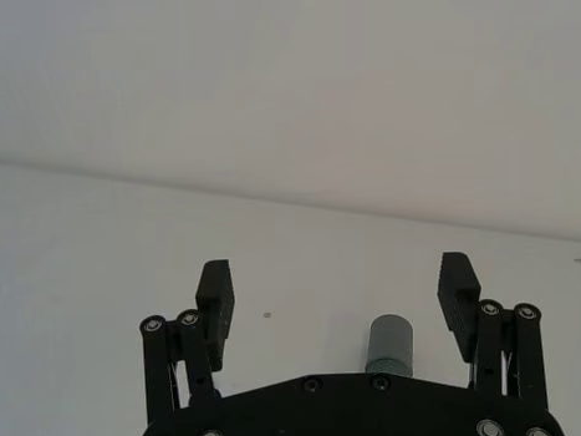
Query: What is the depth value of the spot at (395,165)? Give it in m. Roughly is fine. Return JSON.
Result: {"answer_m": 0.44}
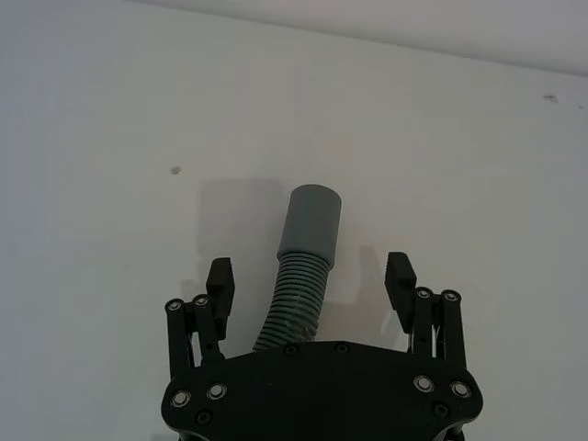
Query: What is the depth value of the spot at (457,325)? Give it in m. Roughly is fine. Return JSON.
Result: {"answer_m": 0.14}
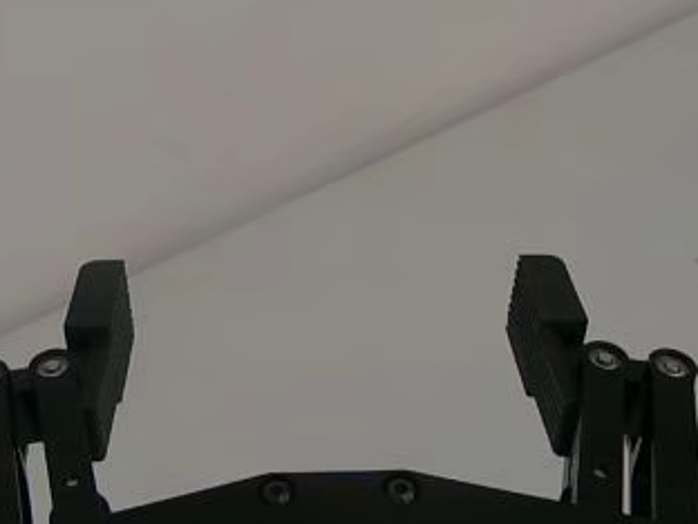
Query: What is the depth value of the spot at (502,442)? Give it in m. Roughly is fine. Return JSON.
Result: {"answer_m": 0.31}
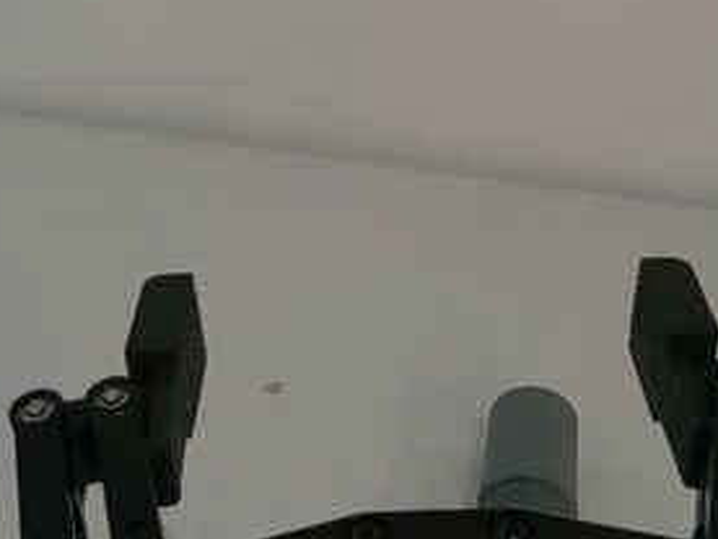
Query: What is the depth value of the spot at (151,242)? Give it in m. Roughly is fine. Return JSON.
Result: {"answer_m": 0.44}
